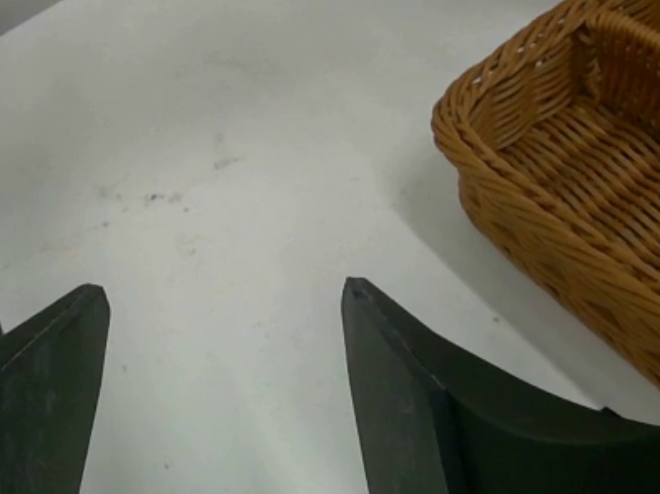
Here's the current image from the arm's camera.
**What is the separation between the fingertips and the wicker basket at 610,152?**
25.3 centimetres

